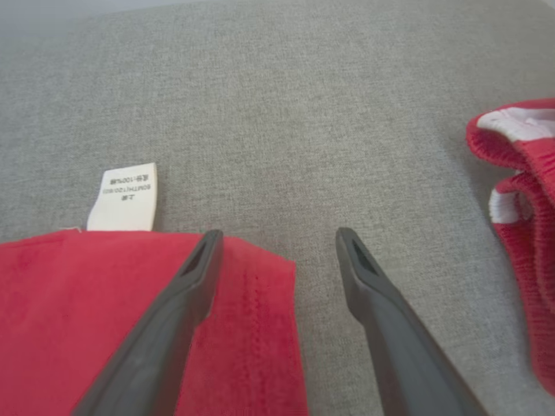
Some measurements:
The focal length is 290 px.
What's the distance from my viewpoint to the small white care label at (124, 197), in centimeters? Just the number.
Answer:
12.8
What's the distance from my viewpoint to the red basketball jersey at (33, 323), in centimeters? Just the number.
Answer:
11.5
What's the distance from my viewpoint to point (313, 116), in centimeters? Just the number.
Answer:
15.9
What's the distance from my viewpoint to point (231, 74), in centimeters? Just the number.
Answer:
17.5
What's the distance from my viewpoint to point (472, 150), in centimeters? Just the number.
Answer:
13.0
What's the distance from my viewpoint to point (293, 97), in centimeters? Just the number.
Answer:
16.5
